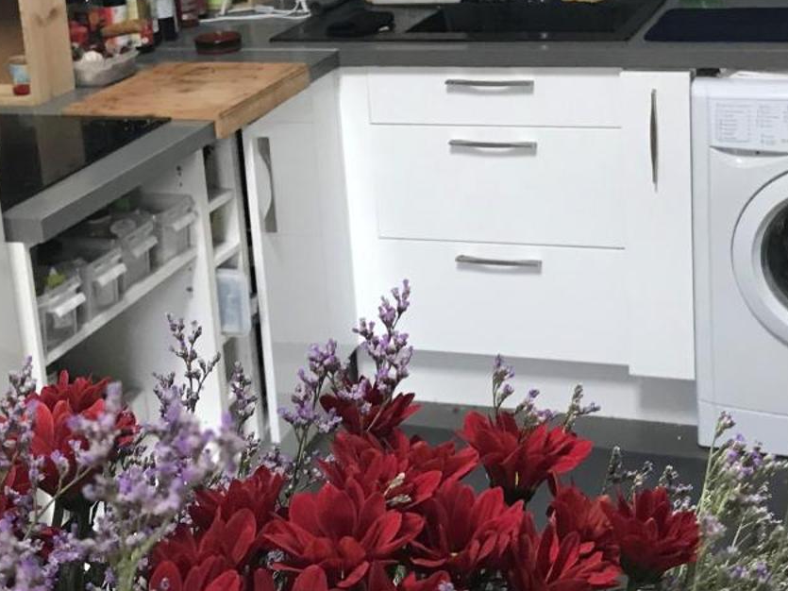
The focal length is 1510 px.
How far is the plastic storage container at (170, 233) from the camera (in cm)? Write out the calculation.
Endpoints: (163, 193), (163, 265)
True size ≈ 13.2 cm
Size in the image = 265 − 193 = 72 px
Distance from the camera = focal length × true size / size in the image = 1510 × 13.2 / 72 = 276.8 cm
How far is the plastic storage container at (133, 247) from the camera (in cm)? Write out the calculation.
Endpoints: (125, 213), (147, 275)
True size ≈ 11.6 cm
Size in the image = √((147 − 125)² + (275 − 213)²) = 66 px
Distance from the camera = focal length × true size / size in the image = 1510 × 11.6 / 66 = 265.4 cm
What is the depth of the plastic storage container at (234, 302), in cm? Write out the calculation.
Endpoints: (230, 266), (238, 336)
True size ≈ 14.0 cm
Size in the image = √((238 − 230)² + (336 − 266)²) = 70 px
Distance from the camera = focal length × true size / size in the image = 1510 × 14.0 / 70 = 302.0 cm
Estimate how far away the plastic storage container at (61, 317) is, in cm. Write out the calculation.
Endpoints: (60, 285), (60, 344)
True size ≈ 9.3 cm
Size in the image = 344 − 285 = 59 px
Distance from the camera = focal length × true size / size in the image = 1510 × 9.3 / 59 = 238.0 cm
